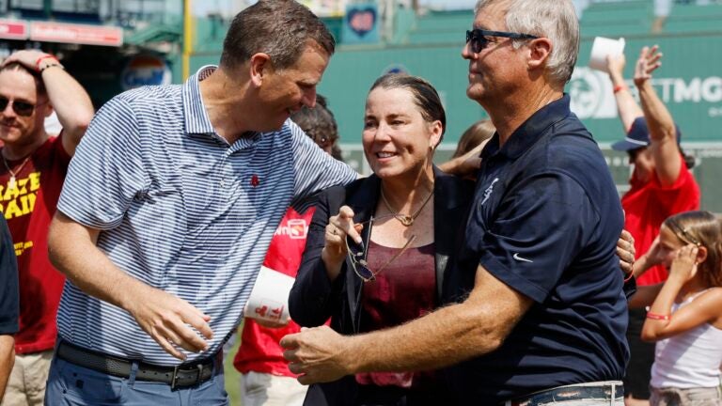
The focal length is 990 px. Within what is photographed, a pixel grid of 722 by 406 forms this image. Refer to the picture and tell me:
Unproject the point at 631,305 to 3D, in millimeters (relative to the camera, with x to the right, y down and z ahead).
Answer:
(1601, 610, 5875)

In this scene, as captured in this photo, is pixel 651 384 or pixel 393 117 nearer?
pixel 393 117

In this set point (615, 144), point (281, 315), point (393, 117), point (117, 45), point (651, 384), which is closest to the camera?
point (393, 117)

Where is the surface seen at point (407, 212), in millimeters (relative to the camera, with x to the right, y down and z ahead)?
(174, 37, 3703)

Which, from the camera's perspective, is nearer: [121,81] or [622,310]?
[622,310]

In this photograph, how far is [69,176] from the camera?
11.2ft

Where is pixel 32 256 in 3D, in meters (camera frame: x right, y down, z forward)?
(-1.59, 0.26, 4.79)

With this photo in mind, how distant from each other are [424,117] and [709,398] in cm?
274

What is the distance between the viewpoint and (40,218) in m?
4.80

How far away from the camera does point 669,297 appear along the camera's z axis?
528cm

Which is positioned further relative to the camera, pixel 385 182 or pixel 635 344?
pixel 635 344

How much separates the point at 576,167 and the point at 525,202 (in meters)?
0.18

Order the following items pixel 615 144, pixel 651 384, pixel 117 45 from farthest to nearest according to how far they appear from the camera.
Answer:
pixel 117 45 → pixel 615 144 → pixel 651 384

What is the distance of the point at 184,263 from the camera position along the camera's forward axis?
3.52 meters

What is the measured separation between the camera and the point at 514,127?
3135mm

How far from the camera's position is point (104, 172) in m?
3.36

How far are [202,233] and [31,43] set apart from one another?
83.5ft

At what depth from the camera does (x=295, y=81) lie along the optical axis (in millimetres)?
3535

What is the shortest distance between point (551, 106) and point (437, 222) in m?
0.64

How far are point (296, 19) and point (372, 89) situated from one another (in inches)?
17.2

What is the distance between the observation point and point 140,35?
1252 inches

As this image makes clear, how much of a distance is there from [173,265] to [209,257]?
0.14m

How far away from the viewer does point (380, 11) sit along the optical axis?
107 ft
